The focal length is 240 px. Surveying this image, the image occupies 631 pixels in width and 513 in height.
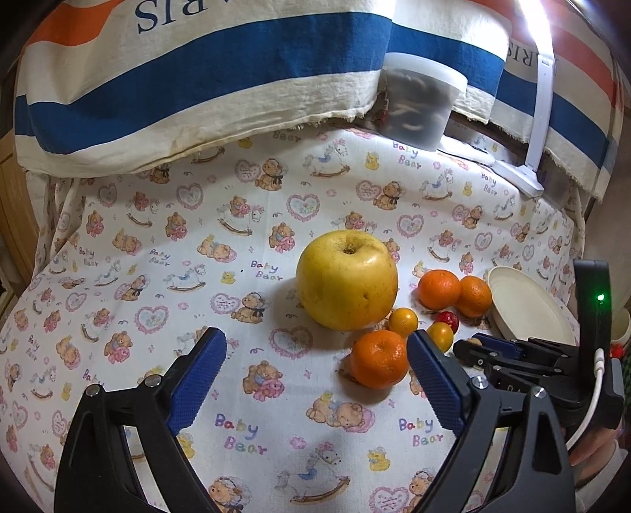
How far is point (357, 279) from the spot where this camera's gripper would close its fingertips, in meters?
0.054

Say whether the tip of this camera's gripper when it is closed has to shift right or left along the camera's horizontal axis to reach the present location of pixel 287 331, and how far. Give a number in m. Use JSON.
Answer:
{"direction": "left", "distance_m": 0.023}

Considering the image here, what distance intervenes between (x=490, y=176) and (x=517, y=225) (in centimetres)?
11.1

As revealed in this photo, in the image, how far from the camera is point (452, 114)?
0.297 metres

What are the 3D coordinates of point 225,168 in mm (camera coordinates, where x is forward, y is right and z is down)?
(233, -95, -102)

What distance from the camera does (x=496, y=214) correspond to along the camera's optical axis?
0.270m

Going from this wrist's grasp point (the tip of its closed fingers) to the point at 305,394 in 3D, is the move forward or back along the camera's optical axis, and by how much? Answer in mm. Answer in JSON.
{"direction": "forward", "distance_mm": 29}

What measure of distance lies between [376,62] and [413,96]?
5.7 centimetres

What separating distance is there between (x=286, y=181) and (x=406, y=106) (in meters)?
0.160

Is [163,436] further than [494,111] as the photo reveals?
No

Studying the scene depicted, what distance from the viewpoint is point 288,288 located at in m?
0.242

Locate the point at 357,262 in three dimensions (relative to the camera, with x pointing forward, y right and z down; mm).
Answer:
(172, 31, -1)

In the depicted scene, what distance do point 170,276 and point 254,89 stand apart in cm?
20.1

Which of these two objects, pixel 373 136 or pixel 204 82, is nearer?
pixel 204 82

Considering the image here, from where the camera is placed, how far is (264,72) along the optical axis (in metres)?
0.151

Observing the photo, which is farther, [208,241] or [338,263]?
[208,241]

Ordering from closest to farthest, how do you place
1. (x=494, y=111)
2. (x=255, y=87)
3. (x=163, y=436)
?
1. (x=163, y=436)
2. (x=255, y=87)
3. (x=494, y=111)

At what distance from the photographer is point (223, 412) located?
0.449 feet

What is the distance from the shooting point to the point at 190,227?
26.1 centimetres

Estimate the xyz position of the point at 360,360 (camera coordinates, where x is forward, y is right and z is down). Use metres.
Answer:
(0.158, 0.032, 0.068)

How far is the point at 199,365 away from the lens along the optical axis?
76mm

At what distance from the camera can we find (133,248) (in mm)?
247

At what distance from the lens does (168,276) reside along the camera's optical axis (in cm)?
22.6

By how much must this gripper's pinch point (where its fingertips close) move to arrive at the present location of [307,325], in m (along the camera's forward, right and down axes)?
(0.081, -0.006, 0.020)

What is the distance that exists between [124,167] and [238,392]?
215 mm

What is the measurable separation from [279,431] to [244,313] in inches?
4.33

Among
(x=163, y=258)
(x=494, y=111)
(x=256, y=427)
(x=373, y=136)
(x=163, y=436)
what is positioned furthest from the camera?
(x=494, y=111)
